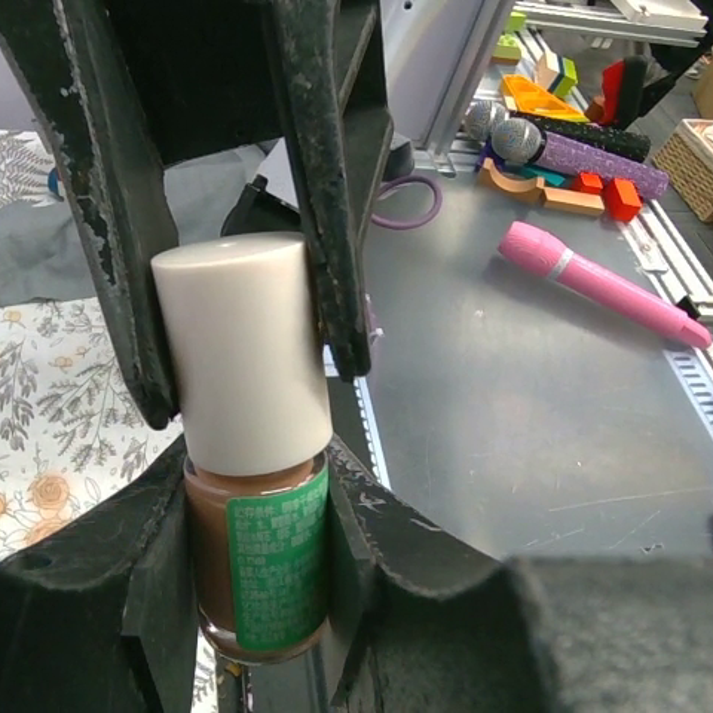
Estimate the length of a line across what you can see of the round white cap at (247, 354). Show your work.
Physical size ≈ 2.1 cm
Endpoints: (175, 368), (318, 342)
Size in the image = √((318 - 175)² + (368 - 342)²) = 145 px
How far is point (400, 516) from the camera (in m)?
0.093
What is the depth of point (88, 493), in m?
0.476
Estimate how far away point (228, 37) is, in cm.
13.2
